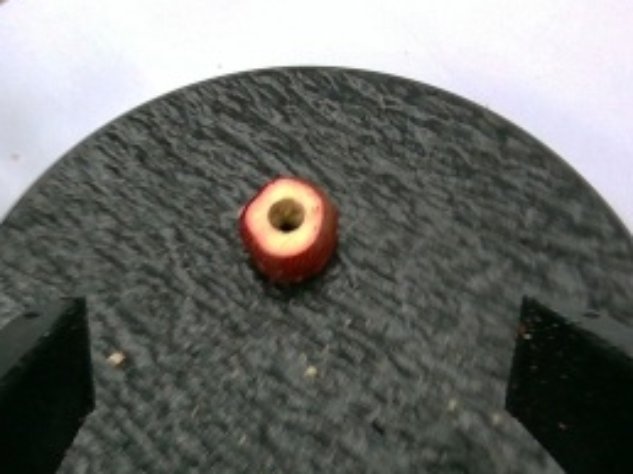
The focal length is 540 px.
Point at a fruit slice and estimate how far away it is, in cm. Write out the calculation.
Pixel: (290, 217)
Opposite edges: (255, 195), (325, 265)
Span in pixels = √((325 − 255)² + (265 − 195)²) = 99 px
True span ≈ 3.0 cm
Distance = focal length × true span / span in pixels = 540 × 3.0 / 99 = 16.4 cm
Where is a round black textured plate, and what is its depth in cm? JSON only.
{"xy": [300, 448], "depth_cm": 15.1}
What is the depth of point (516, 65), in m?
0.203
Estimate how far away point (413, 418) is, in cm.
14.9
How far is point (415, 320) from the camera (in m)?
0.160
